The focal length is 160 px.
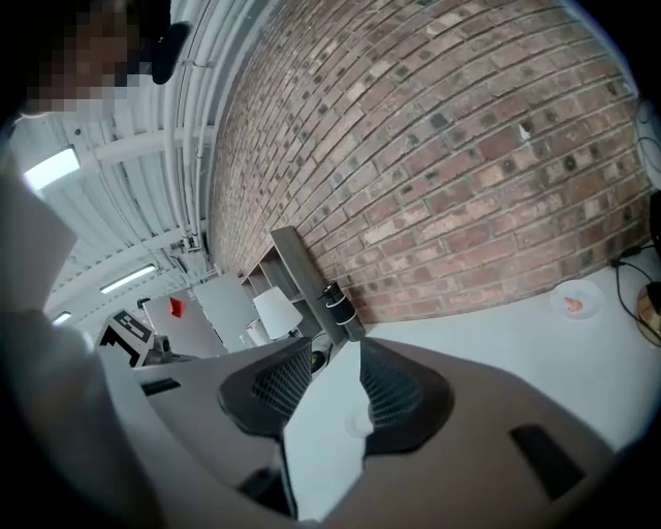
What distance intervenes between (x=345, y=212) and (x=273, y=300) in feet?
1.40

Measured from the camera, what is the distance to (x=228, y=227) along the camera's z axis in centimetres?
141.3

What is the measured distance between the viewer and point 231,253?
164.7 cm

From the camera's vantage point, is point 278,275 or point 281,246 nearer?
point 281,246

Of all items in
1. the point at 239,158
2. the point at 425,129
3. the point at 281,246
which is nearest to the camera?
the point at 425,129

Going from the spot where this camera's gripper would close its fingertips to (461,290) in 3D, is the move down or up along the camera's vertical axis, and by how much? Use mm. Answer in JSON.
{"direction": "down", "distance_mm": 34}

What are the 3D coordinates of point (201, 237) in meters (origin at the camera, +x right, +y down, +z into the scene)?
(-2.405, -0.441, 2.321)

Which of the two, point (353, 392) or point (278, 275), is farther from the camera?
point (278, 275)

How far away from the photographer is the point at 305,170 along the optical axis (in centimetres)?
56.6

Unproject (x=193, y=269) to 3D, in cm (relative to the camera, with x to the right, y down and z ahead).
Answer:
(-347.6, 18.9, 308.9)

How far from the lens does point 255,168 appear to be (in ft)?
2.52

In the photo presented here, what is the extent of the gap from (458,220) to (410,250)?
0.519ft

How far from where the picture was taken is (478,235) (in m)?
0.31

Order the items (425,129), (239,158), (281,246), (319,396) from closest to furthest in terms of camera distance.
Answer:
1. (425,129)
2. (319,396)
3. (281,246)
4. (239,158)

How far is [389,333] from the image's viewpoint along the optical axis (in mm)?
534

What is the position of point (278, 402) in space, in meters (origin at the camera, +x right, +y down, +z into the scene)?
(-0.033, 0.082, 0.069)

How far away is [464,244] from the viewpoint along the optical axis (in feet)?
1.12

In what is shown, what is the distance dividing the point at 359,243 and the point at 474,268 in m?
0.36

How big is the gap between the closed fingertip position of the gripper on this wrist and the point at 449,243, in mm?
422

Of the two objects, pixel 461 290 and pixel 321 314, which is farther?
pixel 321 314

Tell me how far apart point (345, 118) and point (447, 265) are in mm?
540

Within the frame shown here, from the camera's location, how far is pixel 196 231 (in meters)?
1.96

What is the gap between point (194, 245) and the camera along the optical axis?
227.3 cm

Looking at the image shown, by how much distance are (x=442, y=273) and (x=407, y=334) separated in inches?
9.24

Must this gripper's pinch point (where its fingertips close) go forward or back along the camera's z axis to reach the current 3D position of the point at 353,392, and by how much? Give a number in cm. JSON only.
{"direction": "forward", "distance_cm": 25.3}

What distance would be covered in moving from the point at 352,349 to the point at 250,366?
0.58m

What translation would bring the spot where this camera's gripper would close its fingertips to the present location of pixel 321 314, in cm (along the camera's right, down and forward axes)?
(-5.1, 18.4, 57.0)
